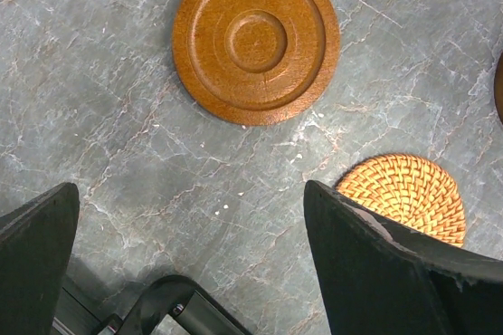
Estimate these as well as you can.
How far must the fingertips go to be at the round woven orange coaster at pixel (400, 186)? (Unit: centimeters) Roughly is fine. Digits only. 18
